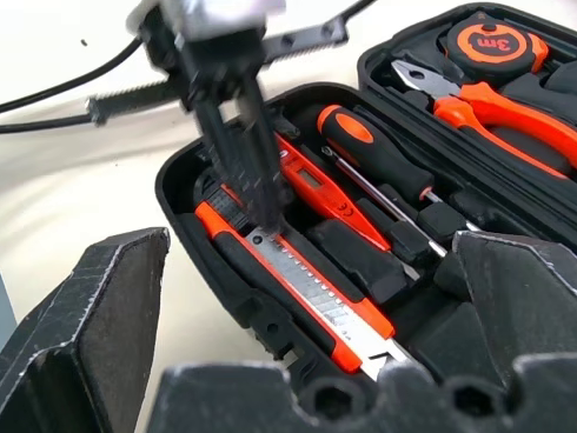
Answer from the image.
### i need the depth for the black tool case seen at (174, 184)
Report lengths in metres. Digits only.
0.255

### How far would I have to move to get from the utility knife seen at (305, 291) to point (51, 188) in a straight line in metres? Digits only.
0.181

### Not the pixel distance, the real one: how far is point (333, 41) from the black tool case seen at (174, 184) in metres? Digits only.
0.111

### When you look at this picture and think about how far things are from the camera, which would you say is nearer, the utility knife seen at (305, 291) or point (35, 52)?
utility knife seen at (305, 291)

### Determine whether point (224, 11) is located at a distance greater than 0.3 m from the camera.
No

